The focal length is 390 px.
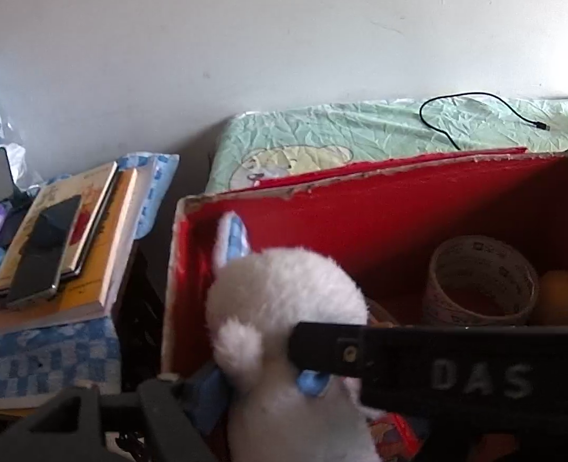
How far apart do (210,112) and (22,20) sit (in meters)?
0.385

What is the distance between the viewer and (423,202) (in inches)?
9.64

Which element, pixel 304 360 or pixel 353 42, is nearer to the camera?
pixel 304 360

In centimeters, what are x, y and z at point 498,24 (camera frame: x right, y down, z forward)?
(33.5, -34.5, 49.9)

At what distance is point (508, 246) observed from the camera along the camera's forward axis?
0.254 meters

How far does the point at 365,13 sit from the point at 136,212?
0.427 meters

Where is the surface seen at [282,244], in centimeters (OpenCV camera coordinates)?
(-0.1, 0.8, 24.9)

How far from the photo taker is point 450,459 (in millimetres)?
59

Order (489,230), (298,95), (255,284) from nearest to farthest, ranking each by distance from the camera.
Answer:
(255,284), (489,230), (298,95)

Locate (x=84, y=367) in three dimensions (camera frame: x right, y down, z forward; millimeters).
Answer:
(-187, 120, 310)

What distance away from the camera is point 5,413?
288 mm

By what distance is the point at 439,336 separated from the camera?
7.0 centimetres

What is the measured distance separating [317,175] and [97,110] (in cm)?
53.3

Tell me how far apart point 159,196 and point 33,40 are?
37.5 centimetres

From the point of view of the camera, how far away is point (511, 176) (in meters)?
0.238

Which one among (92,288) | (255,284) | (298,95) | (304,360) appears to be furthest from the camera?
(298,95)

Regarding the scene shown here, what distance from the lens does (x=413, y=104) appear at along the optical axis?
1.892 ft

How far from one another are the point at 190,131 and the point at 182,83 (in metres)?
0.088

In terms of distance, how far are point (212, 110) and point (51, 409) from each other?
23.35 inches

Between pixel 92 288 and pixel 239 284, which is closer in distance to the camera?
pixel 239 284

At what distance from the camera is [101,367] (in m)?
0.310

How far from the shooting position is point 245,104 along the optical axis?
0.611m

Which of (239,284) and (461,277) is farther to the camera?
(461,277)
